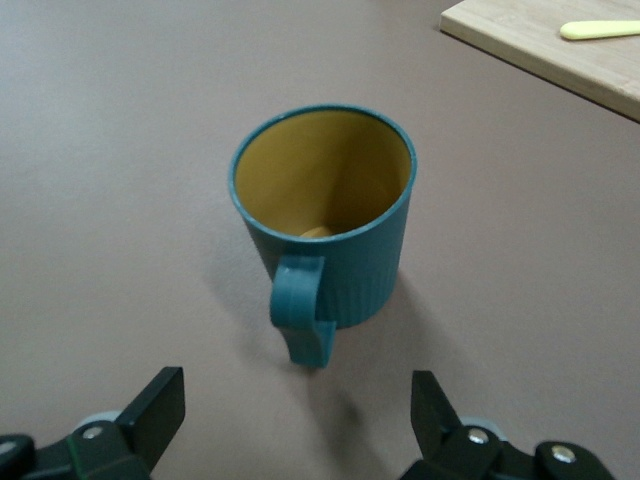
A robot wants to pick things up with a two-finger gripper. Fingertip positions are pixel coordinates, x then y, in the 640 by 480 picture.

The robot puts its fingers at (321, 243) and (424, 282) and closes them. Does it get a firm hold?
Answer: No

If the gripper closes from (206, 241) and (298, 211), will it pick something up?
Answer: Yes

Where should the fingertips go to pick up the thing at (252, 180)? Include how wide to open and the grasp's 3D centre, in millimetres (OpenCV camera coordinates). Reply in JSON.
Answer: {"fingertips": [[234, 229], [420, 208]], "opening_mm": 90, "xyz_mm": [2, -12, 186]}

